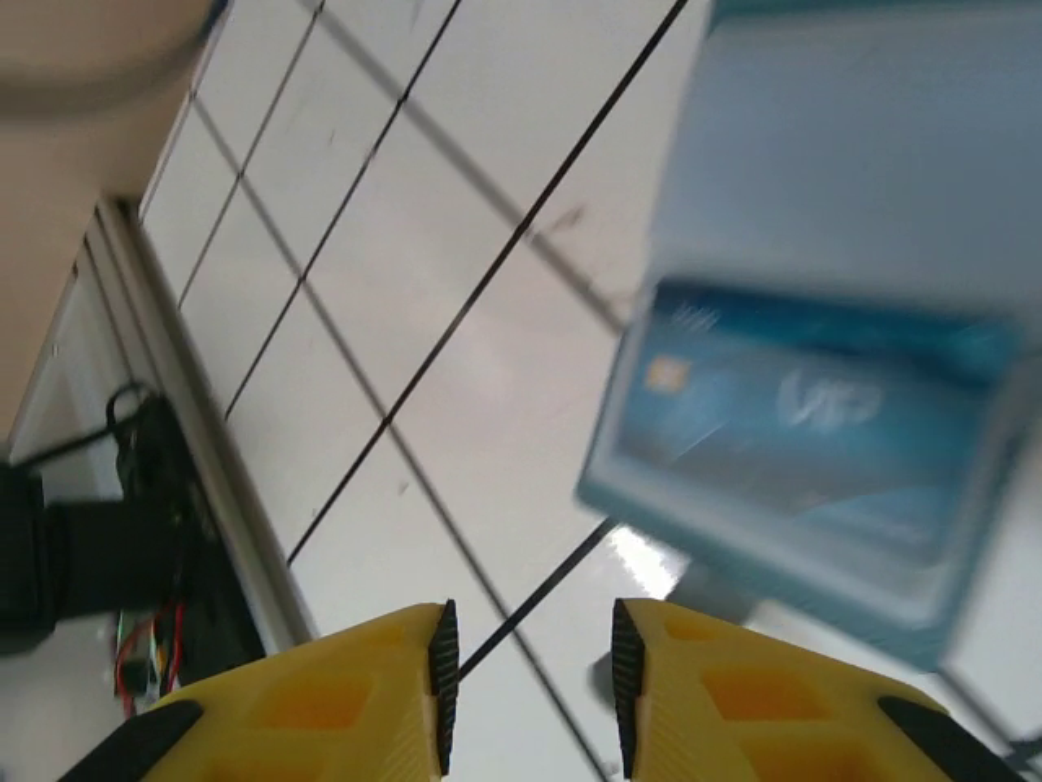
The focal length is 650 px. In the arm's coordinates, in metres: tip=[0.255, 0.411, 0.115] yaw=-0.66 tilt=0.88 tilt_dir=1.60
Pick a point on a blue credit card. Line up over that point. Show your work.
Blue credit card: pixel (814, 408)
Spot straight below the gripper: (749, 576)
Error right in the image ≈ 0.021 m
Error up in the image ≈ 0.040 m
Image right, in the arm's axes = (cos(yaw), sin(yaw)) = (cos(-0.66), sin(-0.66)) = (0.790, -0.613)
Image up, in the arm's axes = (-sin(yaw), cos(yaw)) = (0.613, 0.790)
Move = error right * image right + error up * image up = 0.021 * (0.790, -0.613) + 0.040 * (0.613, 0.790) = (0.041, 0.019) m
Target = tip + move = (0.255, 0.411) + (0.041, 0.019) = (0.296, 0.430) m
Distance to move = sqrt(0.041^2 + 0.019^2) = 0.045 m
Lined up before moving (within 0.02 m)? 0.045 >= 0.02, so no
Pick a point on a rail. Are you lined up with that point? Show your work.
Rail: pixel (179, 408)
Spot straight below the gripper: (749, 576)
Error right in the image ≈ -0.344 m
Error up in the image ≈ 0.084 m
Image right, in the arm's axes = (cos(yaw), sin(yaw)) = (cos(-0.66), sin(-0.66)) = (0.790, -0.613)
Image up, in the arm's axes = (-sin(yaw), cos(yaw)) = (0.613, 0.790)
Move = error right * image right + error up * image up = -0.344 * (0.790, -0.613) + 0.084 * (0.613, 0.790) = (-0.220, 0.277) m
Target = tip + move = (0.255, 0.411) + (-0.220, 0.277) = (0.035, 0.688) m
Distance to move = sqrt((-0.220)^2 + 0.277^2) = 0.354 m
Lined up (within 0.02 m)? 0.354 >= 0.02, so no
